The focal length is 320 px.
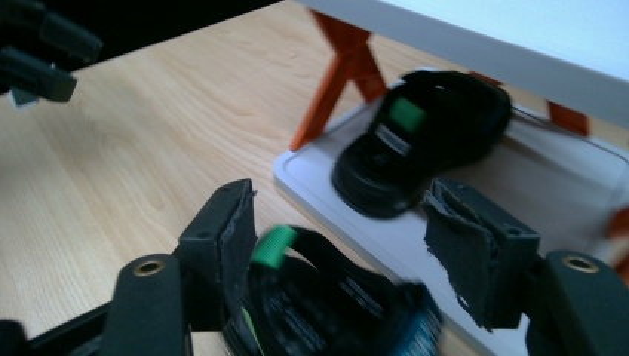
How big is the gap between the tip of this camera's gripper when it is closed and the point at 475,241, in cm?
4.8

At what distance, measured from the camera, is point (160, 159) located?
0.306m

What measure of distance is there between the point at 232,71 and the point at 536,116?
1.161 feet

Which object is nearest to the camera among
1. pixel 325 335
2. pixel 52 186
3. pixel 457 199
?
pixel 457 199

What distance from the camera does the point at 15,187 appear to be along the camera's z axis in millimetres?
280

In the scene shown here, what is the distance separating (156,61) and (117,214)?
248 mm

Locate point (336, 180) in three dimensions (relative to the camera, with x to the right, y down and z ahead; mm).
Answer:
(18, 2, 263)

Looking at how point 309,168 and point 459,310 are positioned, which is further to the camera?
point 309,168

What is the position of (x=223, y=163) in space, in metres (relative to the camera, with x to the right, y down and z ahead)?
(-0.085, -0.013, 0.303)

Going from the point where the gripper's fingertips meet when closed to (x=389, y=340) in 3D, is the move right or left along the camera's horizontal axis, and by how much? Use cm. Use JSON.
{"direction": "right", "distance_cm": 2.1}

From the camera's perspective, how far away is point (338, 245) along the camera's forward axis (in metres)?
0.248

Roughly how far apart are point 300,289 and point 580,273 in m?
0.146

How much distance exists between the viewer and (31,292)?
0.220 m

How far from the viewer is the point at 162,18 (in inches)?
22.06

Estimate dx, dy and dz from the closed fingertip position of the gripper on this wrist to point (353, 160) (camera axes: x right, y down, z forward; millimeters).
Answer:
(22, -20, 141)

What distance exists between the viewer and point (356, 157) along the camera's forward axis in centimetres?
25.6

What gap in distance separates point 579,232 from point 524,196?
0.045 meters

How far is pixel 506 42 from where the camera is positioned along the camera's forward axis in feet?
0.330

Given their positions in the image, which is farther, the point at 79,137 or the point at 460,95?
the point at 79,137

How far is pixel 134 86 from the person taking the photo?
385 mm

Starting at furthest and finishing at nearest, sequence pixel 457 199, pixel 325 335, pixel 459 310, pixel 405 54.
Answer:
1. pixel 405 54
2. pixel 459 310
3. pixel 325 335
4. pixel 457 199

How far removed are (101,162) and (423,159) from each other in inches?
11.36

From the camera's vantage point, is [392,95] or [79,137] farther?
[79,137]

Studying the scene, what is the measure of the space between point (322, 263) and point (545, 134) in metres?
0.283

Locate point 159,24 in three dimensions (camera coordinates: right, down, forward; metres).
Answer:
(-0.264, -0.262, 0.547)

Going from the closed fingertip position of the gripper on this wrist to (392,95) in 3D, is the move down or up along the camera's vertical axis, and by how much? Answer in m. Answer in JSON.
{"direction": "up", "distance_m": 0.069}

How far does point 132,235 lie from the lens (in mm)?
250
